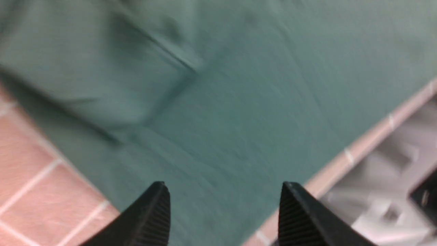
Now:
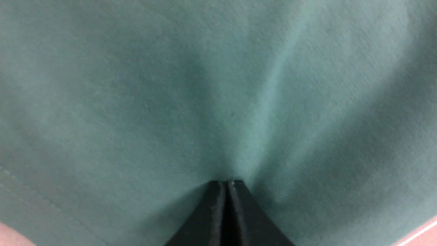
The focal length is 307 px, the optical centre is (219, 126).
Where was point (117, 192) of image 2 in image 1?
out of view
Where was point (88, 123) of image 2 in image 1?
out of view
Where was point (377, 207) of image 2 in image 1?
out of view
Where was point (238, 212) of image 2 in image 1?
on the gripper
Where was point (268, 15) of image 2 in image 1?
out of view
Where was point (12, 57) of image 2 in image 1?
out of view
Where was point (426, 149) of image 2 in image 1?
out of view
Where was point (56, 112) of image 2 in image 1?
out of view
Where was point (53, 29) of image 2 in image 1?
out of view
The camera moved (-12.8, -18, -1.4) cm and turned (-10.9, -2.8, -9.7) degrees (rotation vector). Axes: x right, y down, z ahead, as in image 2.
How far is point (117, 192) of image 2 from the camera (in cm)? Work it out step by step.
Same point in image 1: out of view, so can't triangulate
Depth ≈ 11.8 cm
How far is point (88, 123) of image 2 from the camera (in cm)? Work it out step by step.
Same point in image 1: out of view, so can't triangulate
Depth ≈ 10.9 cm
